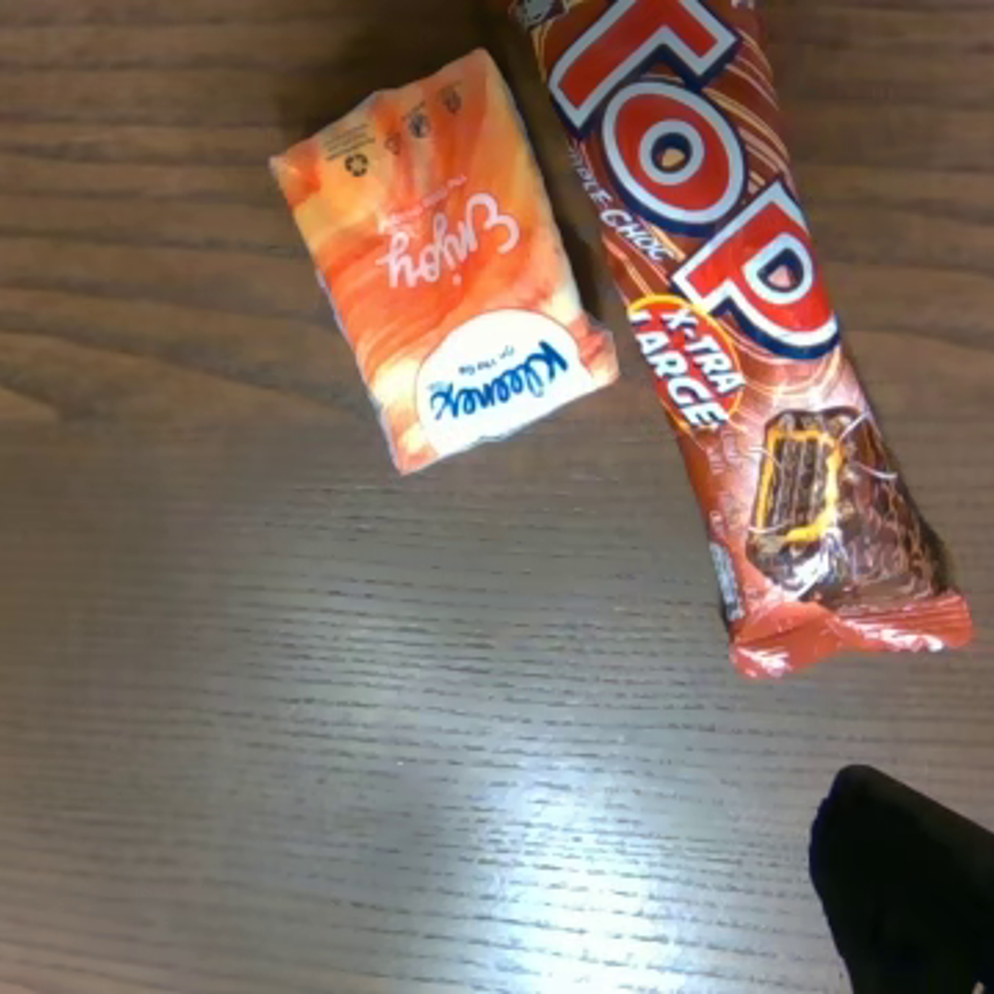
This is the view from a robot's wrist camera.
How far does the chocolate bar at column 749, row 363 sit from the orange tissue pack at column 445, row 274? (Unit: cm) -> 6.7 cm.
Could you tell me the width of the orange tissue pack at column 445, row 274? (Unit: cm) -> 4.9 cm.
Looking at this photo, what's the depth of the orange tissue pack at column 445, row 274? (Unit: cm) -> 18.3 cm.
